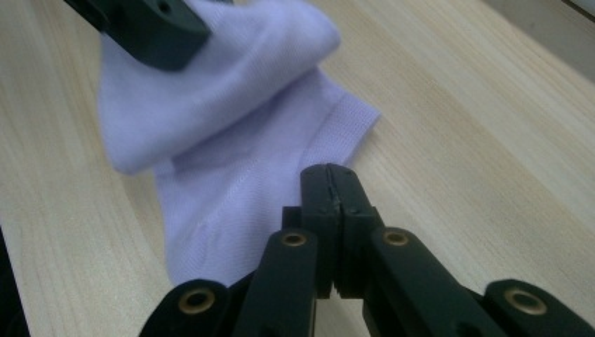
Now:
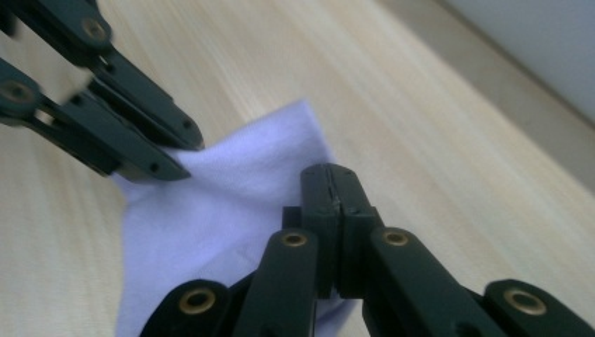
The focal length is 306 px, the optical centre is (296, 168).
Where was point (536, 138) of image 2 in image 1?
[542, 41]
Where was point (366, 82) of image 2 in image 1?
[371, 0]
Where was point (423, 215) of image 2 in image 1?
[426, 112]
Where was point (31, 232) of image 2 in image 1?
[69, 137]
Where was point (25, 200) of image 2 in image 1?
[63, 112]
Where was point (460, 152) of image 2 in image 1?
[464, 57]
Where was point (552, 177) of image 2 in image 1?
[557, 75]
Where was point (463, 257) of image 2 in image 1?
[466, 147]
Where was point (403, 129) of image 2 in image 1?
[406, 39]
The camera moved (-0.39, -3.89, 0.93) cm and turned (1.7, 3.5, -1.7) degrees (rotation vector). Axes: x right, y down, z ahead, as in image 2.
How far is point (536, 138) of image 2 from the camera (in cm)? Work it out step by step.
Same point in image 1: (542, 41)
Lens distortion: small
With the camera's turn undone = (542, 41) rotated by (-1.7, -3.5, 1.7) degrees = (513, 64)
Disparity in y = 64 - 138 = -74 px
Pixels from centre = 64 - 168 = -104 px
Depth = (focal length * move down - pixels from centre * move ahead) / disparity = (306 * (-3.89) - (-104) * 0.93) / (-74) = (-1190.34 - (-96.72)) / (-74) = -1093.62 / (-74) = 14.8 cm
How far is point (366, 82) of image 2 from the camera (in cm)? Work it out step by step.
Same point in image 1: (371, 0)
Lens distortion: small
With the camera's turn undone = (371, 0) rotated by (-1.7, -3.5, 1.7) degrees = (355, 16)
Disparity in y = 16 - 82 = -66 px
Pixels from centre = 16 - 168 = -152 px
Depth = (focal length * move down - pixels from centre * move ahead) / disparity = (306 * (-3.89) - (-152) * 0.93) / (-66) = (-1190.34 - (-141.36)) / (-66) = -1048.98 / (-66) = 15.9 cm
